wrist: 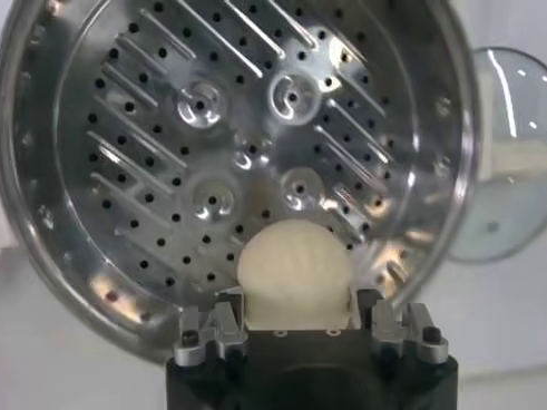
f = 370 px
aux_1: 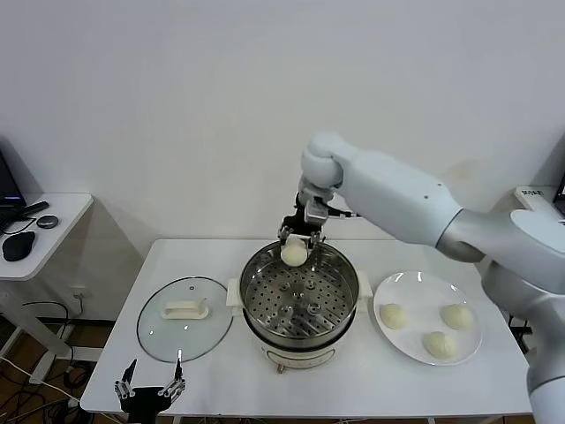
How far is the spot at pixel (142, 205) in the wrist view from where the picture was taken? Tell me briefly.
283mm from the camera.
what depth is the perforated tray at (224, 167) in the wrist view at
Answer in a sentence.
It's roughly 290mm from the lens.
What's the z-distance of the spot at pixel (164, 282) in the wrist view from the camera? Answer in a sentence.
I'd say 293mm.
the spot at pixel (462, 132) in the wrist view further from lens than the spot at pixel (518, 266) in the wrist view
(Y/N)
N
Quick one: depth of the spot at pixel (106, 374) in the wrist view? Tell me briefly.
447mm.
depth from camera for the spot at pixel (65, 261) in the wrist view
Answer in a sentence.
I'd estimate 226mm.
